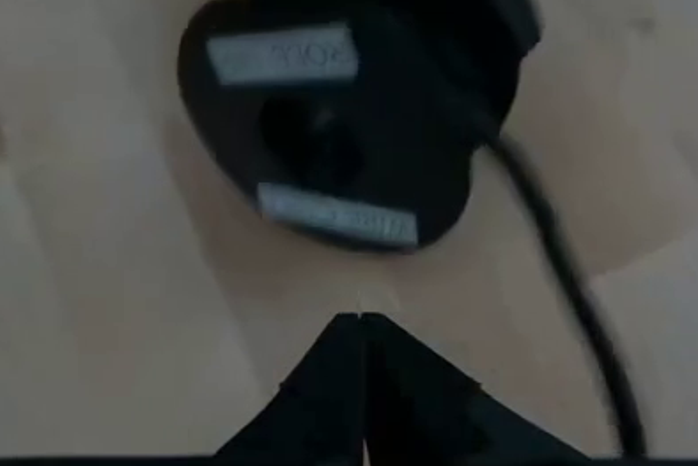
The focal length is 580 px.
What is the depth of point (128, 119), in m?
0.18
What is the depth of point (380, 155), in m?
0.13
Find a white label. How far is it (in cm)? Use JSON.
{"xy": [294, 55], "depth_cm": 11.8}
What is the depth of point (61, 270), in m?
0.17
